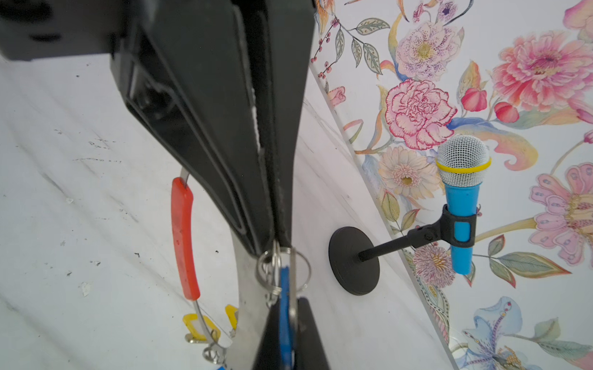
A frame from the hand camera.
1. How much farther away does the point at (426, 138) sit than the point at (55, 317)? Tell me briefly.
0.298 m.
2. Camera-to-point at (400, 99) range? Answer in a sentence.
Its depth is about 0.554 m.
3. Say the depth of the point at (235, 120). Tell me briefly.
0.065 m or so.
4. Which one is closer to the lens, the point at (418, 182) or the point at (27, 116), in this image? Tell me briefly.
The point at (27, 116), it seems.
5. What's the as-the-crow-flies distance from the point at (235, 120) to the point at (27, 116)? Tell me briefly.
0.376 m
